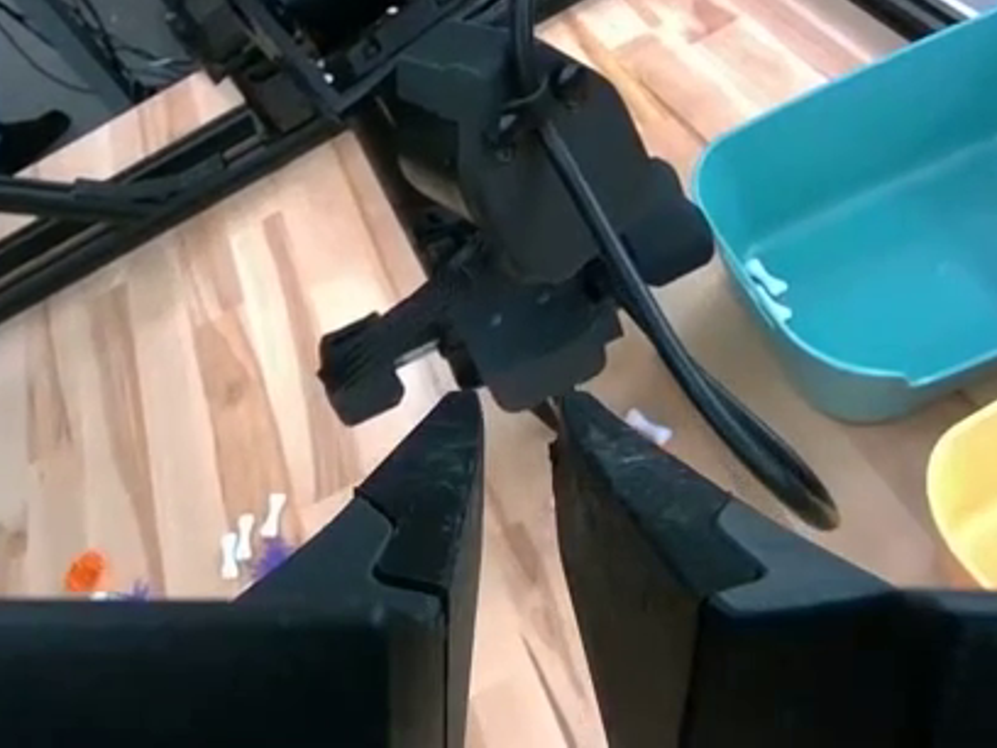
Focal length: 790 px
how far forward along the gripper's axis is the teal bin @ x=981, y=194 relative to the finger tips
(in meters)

Still 0.301 m.

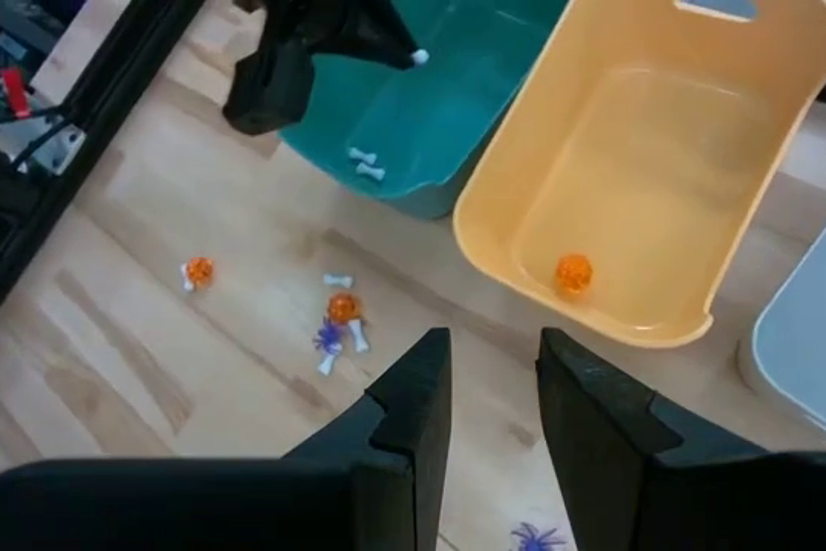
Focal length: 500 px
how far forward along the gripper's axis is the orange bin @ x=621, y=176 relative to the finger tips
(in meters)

Still 0.237 m.

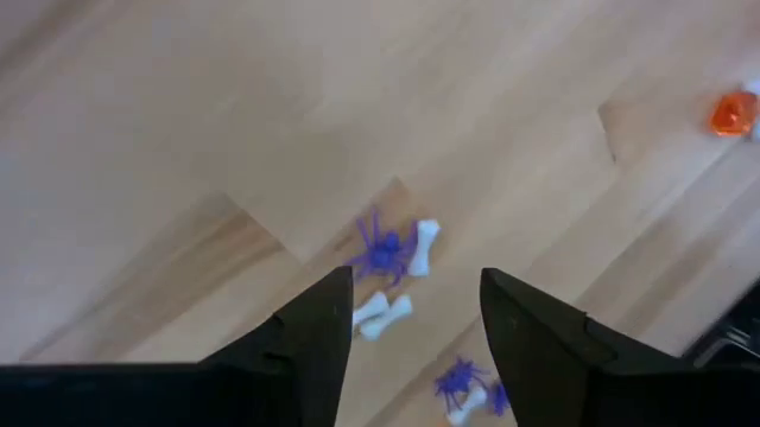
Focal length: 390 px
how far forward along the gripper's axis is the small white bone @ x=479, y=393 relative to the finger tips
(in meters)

Still 0.068 m.

